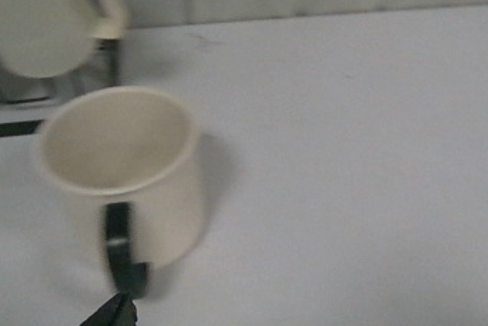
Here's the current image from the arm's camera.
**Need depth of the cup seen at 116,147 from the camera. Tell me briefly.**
Somewhere near 39cm.

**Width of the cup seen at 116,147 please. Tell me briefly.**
About 8cm, judging by the image.

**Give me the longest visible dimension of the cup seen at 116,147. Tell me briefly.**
Probably 12cm.

